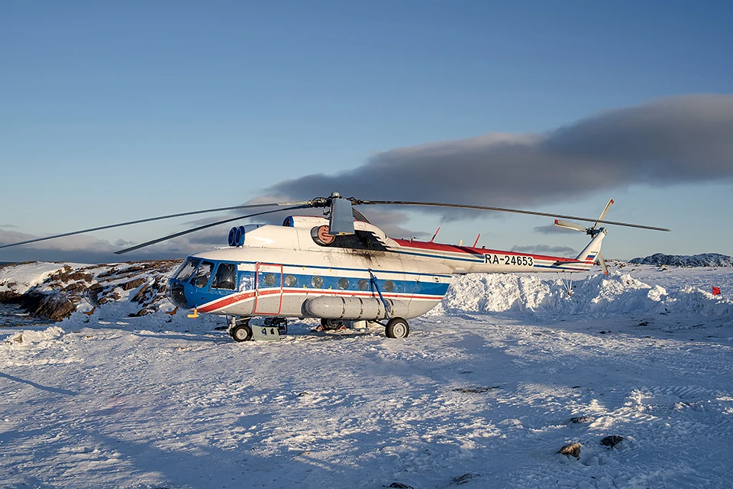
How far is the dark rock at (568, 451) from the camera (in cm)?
579.7
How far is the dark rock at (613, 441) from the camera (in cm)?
605.1
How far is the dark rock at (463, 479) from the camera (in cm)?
538.7
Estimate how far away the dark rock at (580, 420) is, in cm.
695.7
